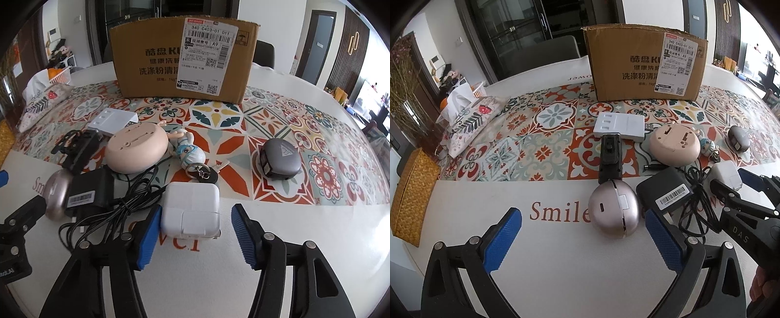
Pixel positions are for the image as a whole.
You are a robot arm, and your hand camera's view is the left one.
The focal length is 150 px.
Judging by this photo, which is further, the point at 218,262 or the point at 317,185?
the point at 317,185

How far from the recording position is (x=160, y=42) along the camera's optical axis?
0.526 ft

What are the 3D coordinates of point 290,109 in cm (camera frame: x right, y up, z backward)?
(20.8, 13.0, -26.8)

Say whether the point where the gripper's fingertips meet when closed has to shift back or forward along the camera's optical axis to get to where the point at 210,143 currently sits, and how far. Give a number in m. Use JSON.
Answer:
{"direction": "forward", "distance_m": 0.061}

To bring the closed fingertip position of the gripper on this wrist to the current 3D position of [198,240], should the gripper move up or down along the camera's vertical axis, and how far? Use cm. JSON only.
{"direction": "down", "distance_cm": 2.6}

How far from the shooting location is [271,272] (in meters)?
0.049

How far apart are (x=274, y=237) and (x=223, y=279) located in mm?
67

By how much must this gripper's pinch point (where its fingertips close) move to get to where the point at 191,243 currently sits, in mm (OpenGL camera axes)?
(-6, -29, 9)

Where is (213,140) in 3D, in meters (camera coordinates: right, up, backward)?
(0.021, 0.035, -0.191)

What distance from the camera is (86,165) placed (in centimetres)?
16.0

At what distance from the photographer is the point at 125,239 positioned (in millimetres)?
70

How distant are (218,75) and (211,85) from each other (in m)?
0.022

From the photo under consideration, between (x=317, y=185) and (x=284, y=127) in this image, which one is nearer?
(x=317, y=185)

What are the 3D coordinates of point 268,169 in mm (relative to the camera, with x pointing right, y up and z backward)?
(77, -1, -148)

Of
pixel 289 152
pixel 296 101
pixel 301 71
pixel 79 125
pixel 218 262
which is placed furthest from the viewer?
pixel 301 71

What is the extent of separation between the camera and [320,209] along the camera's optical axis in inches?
5.42

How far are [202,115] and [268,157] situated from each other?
0.125 m

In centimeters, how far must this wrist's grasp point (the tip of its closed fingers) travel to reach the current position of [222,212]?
2.5

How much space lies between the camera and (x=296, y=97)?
32.3cm

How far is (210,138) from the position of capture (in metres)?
0.194

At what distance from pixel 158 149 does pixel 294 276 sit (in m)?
0.143

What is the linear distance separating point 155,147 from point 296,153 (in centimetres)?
15.7

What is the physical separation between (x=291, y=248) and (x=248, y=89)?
34.0cm

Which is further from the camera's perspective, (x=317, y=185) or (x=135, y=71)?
(x=135, y=71)

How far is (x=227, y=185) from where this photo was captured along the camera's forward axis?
0.155m

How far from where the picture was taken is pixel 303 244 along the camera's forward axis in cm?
6.2

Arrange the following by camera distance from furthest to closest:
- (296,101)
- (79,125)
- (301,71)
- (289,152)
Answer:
(301,71), (296,101), (79,125), (289,152)
